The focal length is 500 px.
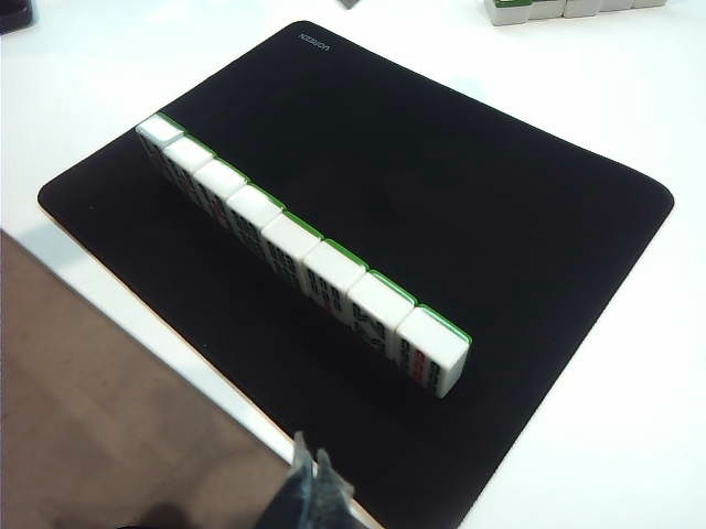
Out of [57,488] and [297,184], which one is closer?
[297,184]

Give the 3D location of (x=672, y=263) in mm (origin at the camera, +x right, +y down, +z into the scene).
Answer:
(195, 1, 315)

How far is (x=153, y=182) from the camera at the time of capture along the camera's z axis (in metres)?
0.372

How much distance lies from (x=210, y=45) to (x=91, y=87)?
112 millimetres

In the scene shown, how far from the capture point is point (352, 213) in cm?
34.5

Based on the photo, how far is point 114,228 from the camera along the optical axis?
0.350m

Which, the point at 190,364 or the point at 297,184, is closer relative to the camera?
the point at 190,364

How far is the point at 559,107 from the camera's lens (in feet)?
1.314

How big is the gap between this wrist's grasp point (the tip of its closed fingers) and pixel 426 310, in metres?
0.162

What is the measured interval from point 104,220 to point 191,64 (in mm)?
184

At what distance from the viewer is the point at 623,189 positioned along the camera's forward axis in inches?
13.65

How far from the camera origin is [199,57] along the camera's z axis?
0.462 metres

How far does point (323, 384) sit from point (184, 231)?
0.489 feet

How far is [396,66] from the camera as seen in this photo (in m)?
0.436

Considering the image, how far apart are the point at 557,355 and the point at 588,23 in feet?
1.116

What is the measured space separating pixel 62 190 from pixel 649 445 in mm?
413

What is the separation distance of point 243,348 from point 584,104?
0.322 m

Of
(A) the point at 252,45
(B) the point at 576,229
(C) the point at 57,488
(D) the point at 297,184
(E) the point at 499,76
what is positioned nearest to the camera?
(B) the point at 576,229

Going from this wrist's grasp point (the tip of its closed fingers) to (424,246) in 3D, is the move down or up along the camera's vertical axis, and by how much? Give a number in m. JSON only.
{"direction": "up", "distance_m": 0.048}

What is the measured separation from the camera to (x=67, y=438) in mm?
872

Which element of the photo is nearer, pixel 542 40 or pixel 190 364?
pixel 190 364

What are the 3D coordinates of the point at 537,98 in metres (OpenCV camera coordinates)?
(0.144, -0.133, 0.408)

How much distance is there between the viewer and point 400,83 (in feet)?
1.386

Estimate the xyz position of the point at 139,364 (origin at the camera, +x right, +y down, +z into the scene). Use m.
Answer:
(-0.130, 0.060, 0.297)

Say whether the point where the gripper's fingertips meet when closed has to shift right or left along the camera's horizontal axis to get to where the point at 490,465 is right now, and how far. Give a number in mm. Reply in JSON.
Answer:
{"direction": "right", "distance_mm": 74}

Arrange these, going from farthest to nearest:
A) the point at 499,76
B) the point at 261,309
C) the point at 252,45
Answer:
the point at 252,45 > the point at 499,76 > the point at 261,309

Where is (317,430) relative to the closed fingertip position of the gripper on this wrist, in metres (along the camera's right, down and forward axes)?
(-0.013, 0.051, 0.170)
